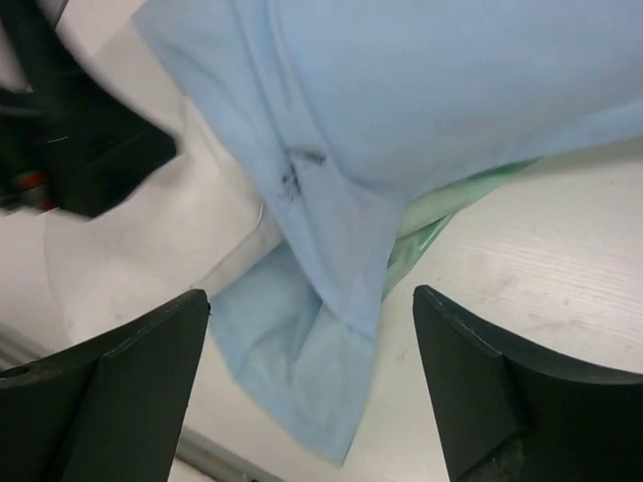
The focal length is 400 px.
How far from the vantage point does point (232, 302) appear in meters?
0.434

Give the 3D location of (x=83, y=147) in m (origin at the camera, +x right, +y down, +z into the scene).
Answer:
(-0.110, -0.041, 0.181)

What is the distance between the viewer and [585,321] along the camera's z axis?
34.6 centimetres

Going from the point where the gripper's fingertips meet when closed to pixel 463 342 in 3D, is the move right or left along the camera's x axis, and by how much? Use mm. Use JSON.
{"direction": "right", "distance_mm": 39}

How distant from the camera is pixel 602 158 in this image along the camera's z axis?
0.380 metres

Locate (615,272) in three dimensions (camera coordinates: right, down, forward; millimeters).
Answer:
(264, 34, 351)

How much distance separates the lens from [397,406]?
1.215 feet

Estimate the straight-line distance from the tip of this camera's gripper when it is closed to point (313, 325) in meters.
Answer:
0.272

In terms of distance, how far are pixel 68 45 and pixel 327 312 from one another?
1.021ft

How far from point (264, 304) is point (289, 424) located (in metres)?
0.123

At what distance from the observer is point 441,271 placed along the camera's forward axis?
0.391 m

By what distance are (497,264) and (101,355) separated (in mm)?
366

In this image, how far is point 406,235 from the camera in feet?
1.337

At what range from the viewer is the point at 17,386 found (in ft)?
0.200

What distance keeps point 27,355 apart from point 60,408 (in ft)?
1.824

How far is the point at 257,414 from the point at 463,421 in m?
0.350

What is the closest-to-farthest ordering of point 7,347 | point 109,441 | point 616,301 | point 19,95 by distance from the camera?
point 109,441
point 19,95
point 616,301
point 7,347

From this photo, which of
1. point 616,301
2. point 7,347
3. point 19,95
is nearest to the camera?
point 19,95

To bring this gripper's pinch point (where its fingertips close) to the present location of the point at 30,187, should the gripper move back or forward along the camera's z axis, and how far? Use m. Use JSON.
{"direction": "forward", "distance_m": 0.032}

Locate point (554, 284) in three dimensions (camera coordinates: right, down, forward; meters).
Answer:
(0.214, 0.046, 0.361)

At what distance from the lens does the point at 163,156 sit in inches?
9.36

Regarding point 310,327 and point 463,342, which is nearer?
point 463,342

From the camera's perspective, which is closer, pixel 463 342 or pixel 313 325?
pixel 463 342

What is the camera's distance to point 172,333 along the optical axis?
0.372ft

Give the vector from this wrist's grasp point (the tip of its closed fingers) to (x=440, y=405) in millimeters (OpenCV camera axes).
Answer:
(40, 31, -34)

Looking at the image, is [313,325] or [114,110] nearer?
[114,110]
